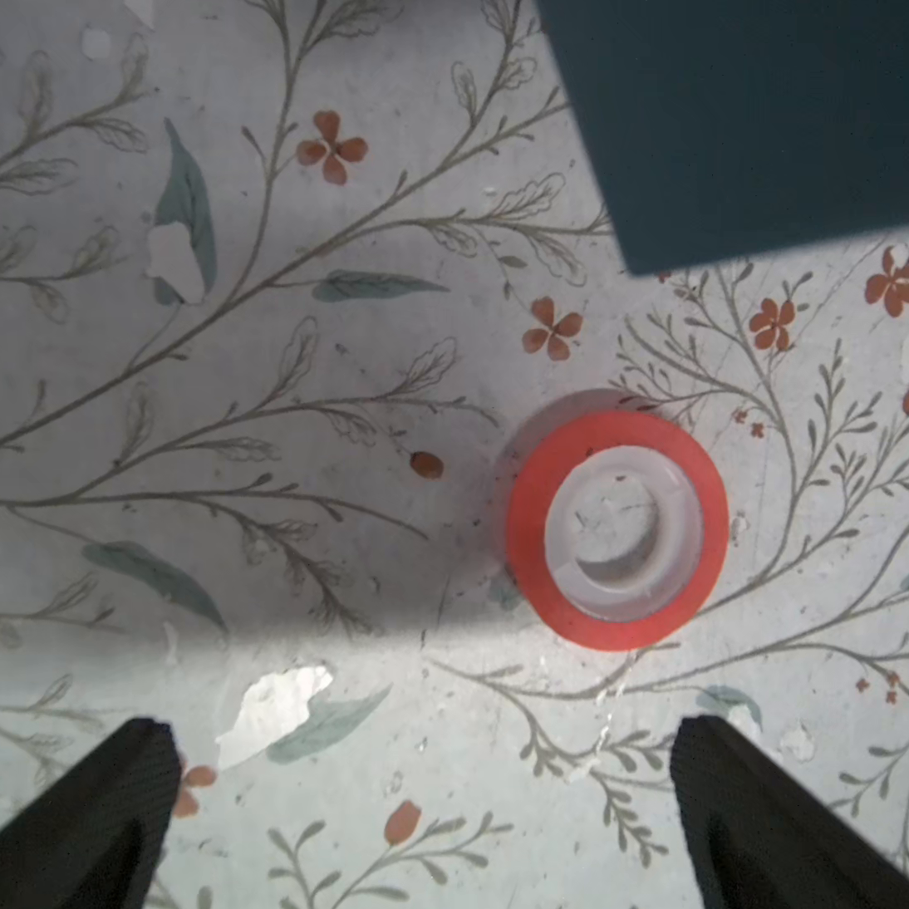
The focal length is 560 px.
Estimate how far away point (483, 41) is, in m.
0.12
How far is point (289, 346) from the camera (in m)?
0.12
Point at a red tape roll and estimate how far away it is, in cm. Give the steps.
Position in the image: (602, 429)
Opposite edges: (611, 651), (623, 411)
Span in the image = √((623 - 611)² + (651 - 411)²) = 240 px
Actual span ≈ 5.5 cm
Depth = focal length × actual span / span in the image = 560 × 5.5 / 240 = 12.8 cm
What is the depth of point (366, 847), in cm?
13.7
